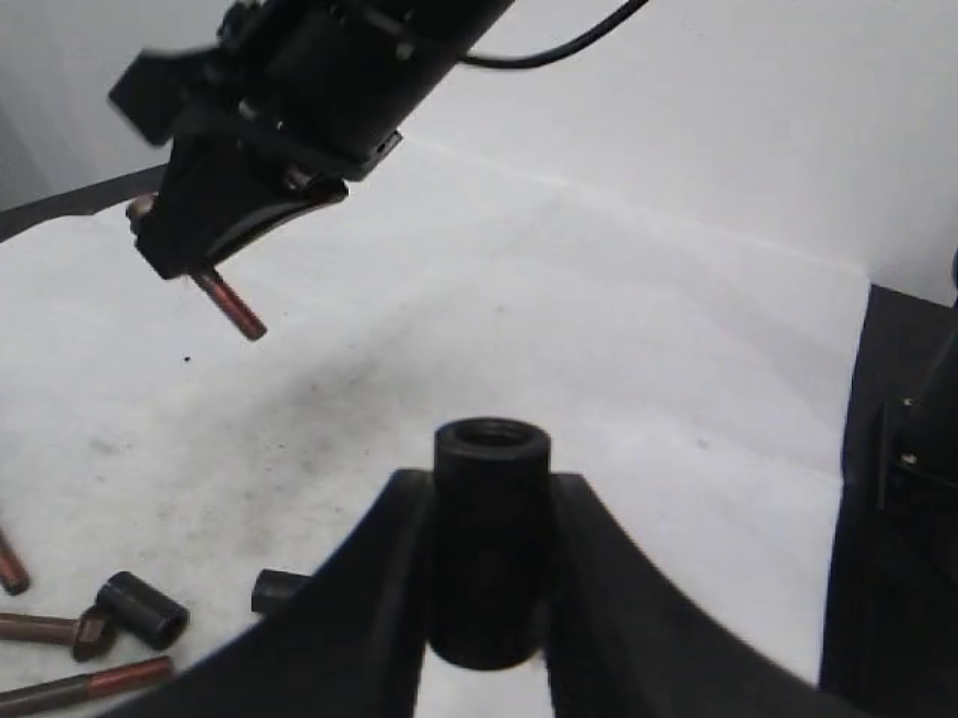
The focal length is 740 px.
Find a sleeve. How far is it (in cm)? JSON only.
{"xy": [491, 575], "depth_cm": 10.4}
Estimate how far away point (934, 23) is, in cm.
58.3
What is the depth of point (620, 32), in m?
0.703
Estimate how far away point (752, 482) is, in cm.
41.6
